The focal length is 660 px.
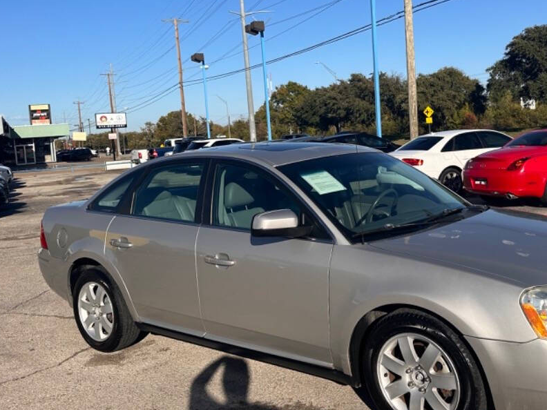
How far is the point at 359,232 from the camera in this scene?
3968 millimetres

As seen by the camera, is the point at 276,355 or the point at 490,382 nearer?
the point at 490,382

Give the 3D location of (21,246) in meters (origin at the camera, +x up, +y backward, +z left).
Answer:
(-0.69, -11.59, 4.25)

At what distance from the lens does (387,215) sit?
14.1 ft

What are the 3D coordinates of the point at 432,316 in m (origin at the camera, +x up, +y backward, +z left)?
(-0.59, -3.43, -0.84)

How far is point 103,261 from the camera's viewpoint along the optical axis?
532 centimetres

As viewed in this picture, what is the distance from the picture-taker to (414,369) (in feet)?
11.6

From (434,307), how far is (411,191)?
146 cm

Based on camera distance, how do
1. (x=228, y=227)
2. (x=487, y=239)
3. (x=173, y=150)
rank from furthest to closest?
(x=173, y=150) > (x=228, y=227) > (x=487, y=239)

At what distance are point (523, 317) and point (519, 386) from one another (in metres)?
0.33

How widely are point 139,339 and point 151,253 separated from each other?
3.67 ft

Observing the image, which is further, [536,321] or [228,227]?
[228,227]

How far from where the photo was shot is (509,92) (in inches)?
2045

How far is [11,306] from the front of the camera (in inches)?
288

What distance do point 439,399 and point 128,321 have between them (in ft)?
8.89

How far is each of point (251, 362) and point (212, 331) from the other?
60cm

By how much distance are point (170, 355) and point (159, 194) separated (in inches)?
50.1

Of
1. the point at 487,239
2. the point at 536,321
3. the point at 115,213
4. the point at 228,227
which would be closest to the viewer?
the point at 536,321

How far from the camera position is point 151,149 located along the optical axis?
35429 millimetres

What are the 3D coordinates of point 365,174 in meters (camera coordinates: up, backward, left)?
(0.22, -4.62, -0.65)

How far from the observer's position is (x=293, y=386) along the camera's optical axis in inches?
178

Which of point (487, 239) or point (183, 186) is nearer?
point (487, 239)

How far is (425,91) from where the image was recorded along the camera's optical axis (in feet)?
189
